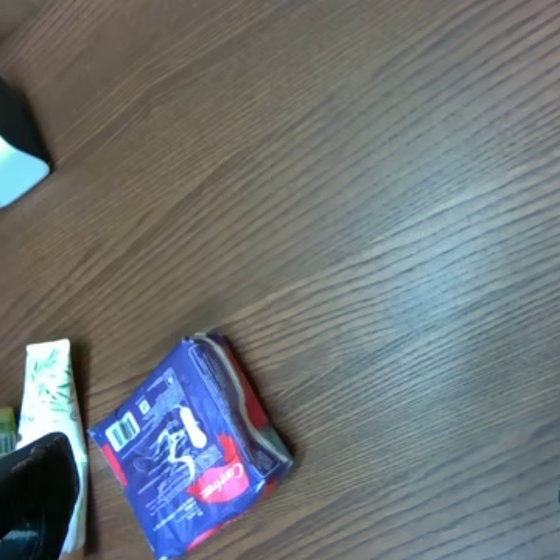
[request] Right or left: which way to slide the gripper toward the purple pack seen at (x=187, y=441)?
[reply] left
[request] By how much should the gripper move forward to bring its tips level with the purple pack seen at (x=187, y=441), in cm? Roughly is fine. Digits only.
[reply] 21
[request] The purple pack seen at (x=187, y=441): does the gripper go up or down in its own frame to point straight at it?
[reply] down
